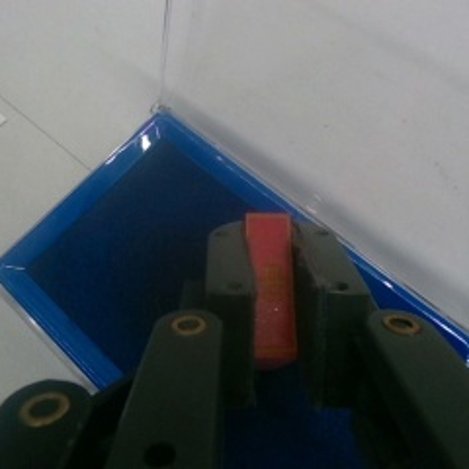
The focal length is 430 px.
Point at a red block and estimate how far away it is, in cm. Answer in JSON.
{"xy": [266, 225], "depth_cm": 10.8}
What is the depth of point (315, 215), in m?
0.156
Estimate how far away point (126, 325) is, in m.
0.131
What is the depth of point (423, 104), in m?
0.170
